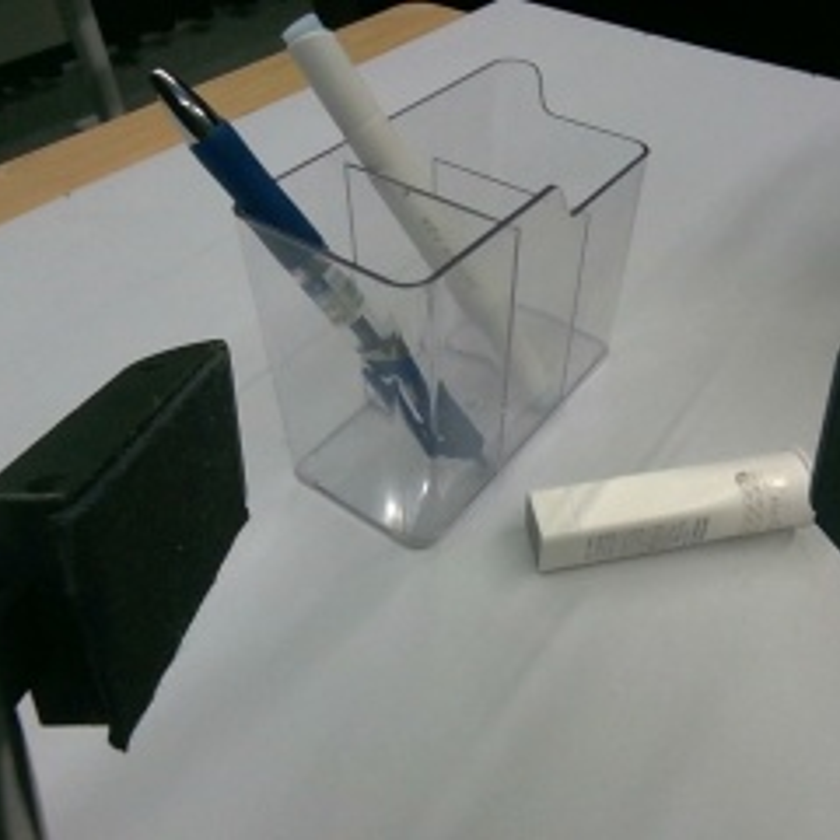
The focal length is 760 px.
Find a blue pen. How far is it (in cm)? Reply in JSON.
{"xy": [435, 421], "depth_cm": 20.9}
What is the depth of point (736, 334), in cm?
32.2
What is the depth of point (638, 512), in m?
0.23
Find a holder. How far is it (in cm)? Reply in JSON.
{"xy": [498, 306], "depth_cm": 20.6}
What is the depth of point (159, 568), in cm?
8.1
